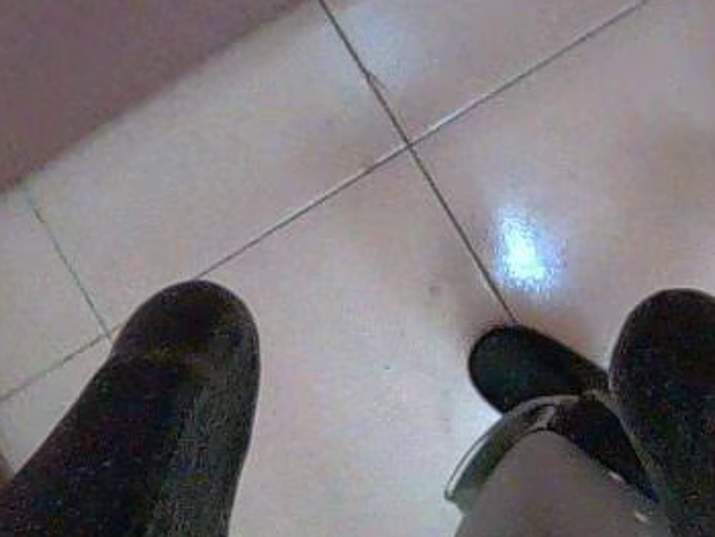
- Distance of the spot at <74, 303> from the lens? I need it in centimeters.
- 67.6 cm.
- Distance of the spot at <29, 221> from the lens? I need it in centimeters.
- 67.4 cm.
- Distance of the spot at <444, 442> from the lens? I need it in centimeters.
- 65.0 cm.
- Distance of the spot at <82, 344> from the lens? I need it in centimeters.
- 67.8 cm.
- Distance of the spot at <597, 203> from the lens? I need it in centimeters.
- 62.4 cm.
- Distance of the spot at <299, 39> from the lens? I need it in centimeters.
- 63.4 cm.
